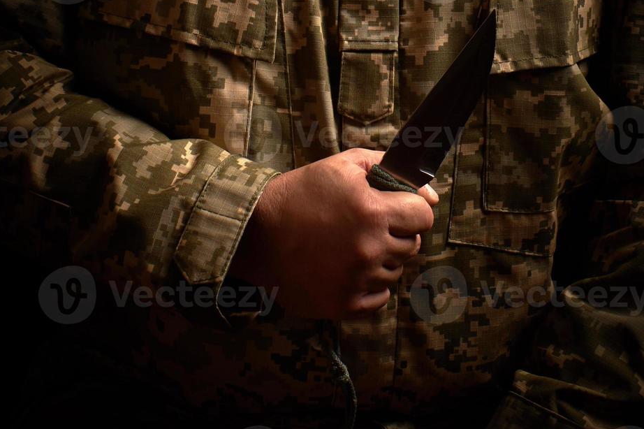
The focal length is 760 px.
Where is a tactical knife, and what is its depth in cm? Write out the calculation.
Position in the image: (438, 118)
Edges: (390, 189), (494, 10)
Apparent size = √((494 - 390)² + (189 - 10)²) = 207 px
Actual size ≈ 11.9 cm
Depth = focal length · actual size / apparent size = 760 · 11.9 / 207 = 43.7 cm
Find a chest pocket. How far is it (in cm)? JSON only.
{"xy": [531, 112], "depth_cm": 49.7}
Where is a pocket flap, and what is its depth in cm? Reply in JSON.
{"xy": [190, 1], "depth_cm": 47.0}
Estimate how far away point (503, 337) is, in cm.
51.3
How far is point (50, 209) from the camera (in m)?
0.466
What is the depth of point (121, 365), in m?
0.523
